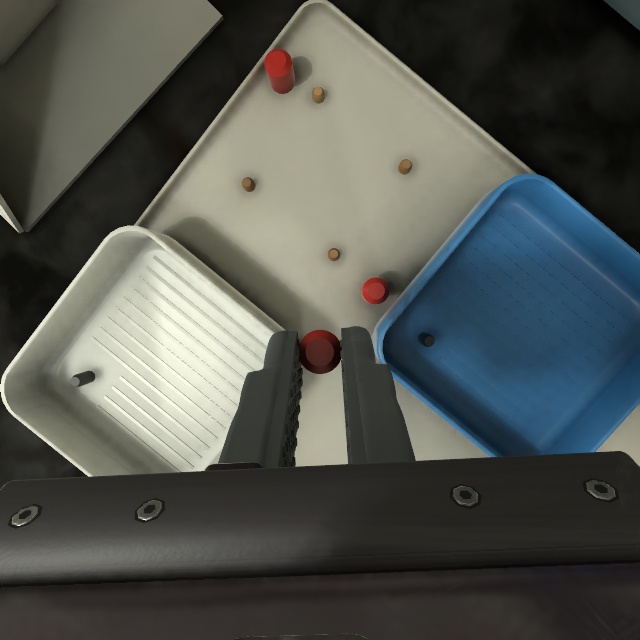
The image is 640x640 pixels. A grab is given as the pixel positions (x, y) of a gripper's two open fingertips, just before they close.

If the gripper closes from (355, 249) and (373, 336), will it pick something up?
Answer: Yes

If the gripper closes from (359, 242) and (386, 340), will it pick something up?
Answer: Yes

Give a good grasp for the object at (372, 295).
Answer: [[364, 262], [381, 320]]

